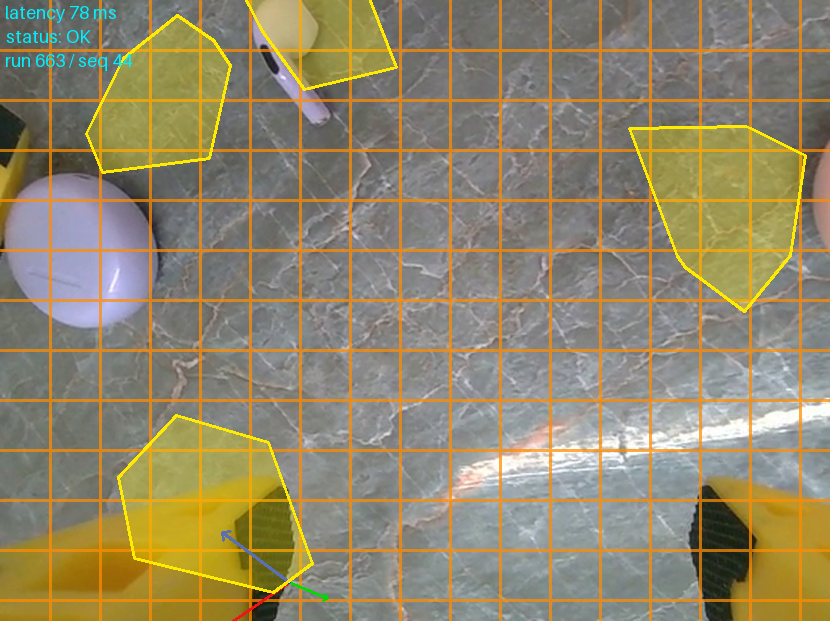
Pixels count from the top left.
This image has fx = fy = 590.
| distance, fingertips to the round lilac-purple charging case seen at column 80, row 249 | 15.6 centimeters |
